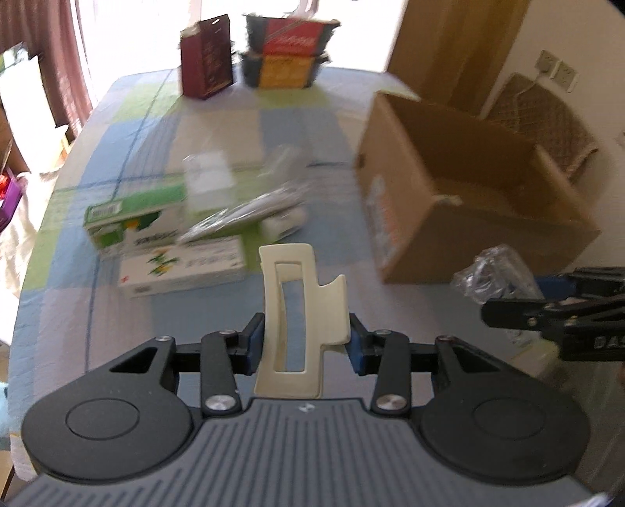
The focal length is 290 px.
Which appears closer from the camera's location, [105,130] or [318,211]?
[318,211]

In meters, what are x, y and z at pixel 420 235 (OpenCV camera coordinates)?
(0.101, -0.012, 0.245)

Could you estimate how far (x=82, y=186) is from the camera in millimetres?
329

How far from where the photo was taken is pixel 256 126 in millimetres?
462

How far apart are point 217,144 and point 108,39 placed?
164.3 cm

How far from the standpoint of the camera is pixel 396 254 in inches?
10.87

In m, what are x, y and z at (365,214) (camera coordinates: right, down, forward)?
(0.077, -0.046, 0.372)

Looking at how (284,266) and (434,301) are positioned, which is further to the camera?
(434,301)

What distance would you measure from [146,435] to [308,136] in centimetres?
48.0

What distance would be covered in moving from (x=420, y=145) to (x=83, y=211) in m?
0.496

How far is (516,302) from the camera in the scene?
0.440 ft

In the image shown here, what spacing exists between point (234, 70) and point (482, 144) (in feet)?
1.760

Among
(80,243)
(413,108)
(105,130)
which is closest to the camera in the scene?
(80,243)

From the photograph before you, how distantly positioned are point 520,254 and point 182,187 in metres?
0.395

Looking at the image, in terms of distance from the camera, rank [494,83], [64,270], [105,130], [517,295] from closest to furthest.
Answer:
[517,295]
[64,270]
[105,130]
[494,83]

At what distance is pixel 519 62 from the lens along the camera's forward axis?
676mm

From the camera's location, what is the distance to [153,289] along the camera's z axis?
0.256 metres

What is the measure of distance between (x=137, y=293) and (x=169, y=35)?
5.722ft

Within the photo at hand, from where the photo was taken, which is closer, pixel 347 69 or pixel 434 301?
pixel 434 301

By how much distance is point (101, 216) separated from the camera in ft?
0.793

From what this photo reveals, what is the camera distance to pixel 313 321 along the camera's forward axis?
0.138m

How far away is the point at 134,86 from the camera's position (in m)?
0.513

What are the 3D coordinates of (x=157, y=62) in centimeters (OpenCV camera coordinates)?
(-90.9, -114.3, 133.6)
